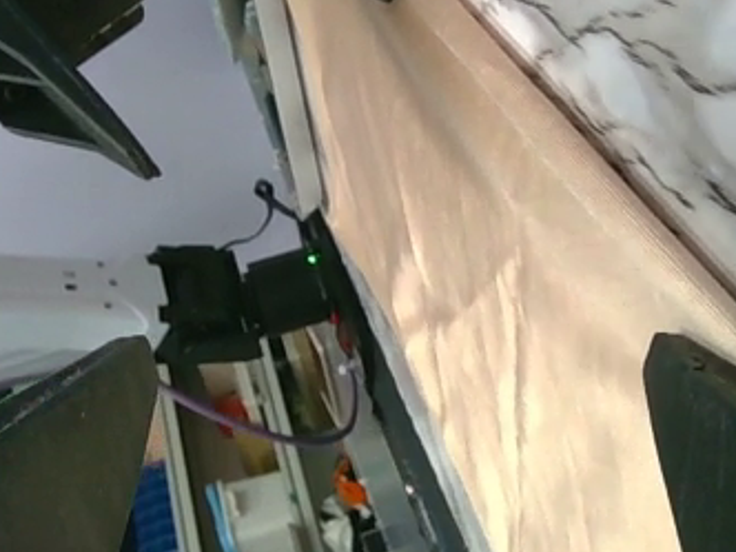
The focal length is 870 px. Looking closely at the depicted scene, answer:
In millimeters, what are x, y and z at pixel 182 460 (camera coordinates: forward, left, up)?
(2673, 549, -548)

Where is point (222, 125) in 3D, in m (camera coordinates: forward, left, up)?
(0.925, 0.152, 0.159)

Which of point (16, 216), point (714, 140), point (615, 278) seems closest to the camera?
point (714, 140)

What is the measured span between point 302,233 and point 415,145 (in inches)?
17.28

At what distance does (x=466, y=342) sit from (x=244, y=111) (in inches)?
26.33

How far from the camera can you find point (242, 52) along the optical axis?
0.697 metres

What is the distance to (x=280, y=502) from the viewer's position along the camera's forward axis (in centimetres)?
250.1

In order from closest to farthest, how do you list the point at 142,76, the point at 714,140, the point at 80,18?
the point at 714,140 < the point at 80,18 < the point at 142,76

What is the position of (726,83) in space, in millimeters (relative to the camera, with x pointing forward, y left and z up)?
(109, -47, 25)

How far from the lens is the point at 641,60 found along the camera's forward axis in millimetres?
129

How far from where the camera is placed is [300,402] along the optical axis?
2957mm

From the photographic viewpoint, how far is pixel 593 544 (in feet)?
0.751

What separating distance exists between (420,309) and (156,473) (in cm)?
248.5

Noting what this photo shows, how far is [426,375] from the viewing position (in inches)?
15.39

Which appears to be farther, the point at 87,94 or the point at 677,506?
the point at 87,94

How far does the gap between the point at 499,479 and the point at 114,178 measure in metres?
0.704

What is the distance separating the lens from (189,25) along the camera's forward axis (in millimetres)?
841

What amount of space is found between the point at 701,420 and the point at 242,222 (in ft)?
3.036

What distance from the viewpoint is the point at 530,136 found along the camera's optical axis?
178 millimetres

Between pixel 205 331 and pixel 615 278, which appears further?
pixel 205 331

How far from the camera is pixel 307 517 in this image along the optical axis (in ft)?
8.056

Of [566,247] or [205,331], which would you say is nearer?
[566,247]

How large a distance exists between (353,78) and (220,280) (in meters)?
0.329
